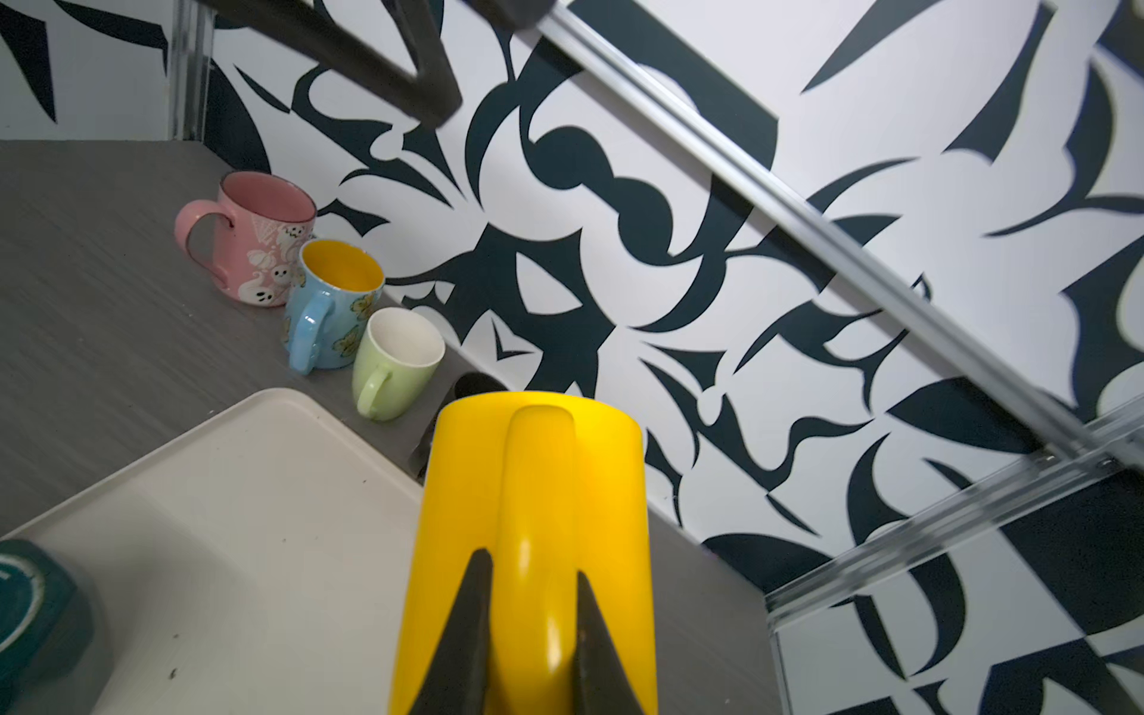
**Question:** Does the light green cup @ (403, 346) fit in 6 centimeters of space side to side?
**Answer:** no

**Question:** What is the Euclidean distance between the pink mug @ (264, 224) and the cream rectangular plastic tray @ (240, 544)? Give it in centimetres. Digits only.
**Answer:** 28.5

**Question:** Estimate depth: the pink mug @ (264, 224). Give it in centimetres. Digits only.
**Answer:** 40.8

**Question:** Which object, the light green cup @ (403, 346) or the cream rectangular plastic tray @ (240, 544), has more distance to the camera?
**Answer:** light green cup

